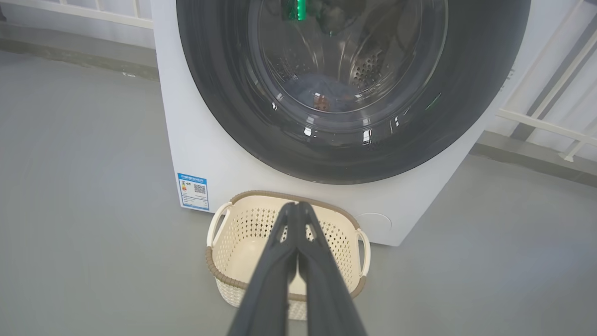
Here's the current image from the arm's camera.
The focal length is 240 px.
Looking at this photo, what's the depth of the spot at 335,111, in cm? roughly 43.8 cm
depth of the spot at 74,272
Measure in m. roughly 0.445 m
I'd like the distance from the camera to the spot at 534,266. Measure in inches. roughly 25.9 in
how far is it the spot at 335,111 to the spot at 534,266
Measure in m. roughly 0.753 m
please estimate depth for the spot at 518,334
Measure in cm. roughly 48.9 cm
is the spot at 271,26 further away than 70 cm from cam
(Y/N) N
